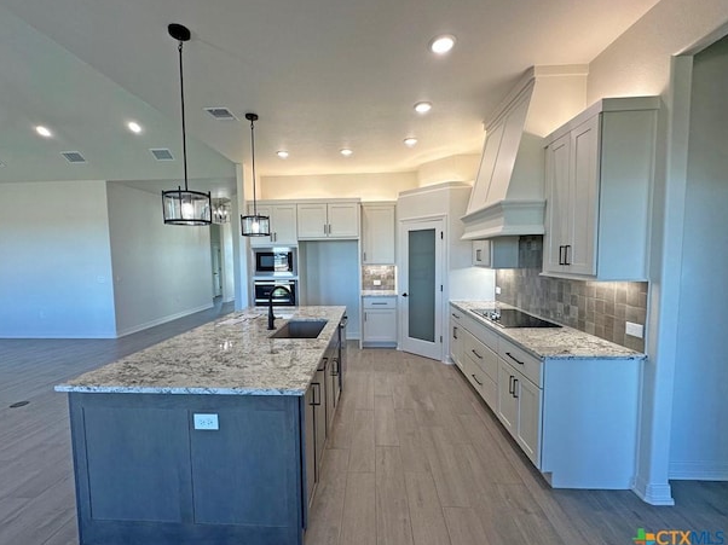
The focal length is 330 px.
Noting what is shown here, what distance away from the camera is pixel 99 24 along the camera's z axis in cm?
208

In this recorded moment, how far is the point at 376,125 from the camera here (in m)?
3.81

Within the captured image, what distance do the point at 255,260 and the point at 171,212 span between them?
3.22 metres

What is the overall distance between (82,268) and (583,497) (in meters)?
8.06

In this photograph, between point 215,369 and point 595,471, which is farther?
point 595,471

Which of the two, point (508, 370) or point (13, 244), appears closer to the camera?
point (508, 370)

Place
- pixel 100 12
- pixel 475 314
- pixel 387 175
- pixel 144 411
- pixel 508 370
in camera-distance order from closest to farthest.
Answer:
pixel 144 411 < pixel 100 12 < pixel 508 370 < pixel 475 314 < pixel 387 175

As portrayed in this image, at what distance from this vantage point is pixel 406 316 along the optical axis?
5.24m

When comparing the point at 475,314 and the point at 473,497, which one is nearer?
the point at 473,497

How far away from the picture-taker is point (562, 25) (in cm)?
221

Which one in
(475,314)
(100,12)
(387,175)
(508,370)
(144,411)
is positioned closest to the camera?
(144,411)

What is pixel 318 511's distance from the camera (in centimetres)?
199

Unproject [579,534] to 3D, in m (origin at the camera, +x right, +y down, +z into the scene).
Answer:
(1.20, 1.46, 1.85)

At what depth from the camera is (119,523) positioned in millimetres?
1716

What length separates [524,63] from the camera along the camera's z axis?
265 centimetres

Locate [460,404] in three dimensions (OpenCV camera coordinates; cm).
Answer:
(100, 138, 345)

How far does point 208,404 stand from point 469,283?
376 cm

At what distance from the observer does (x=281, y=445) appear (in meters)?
1.65

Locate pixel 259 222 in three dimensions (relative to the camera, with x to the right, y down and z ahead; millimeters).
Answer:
(-1122, -527, 3493)

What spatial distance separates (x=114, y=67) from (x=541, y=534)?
4.31m

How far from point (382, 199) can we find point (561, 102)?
10.9 ft

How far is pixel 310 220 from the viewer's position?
216 inches

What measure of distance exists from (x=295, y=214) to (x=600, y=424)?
15.4 feet
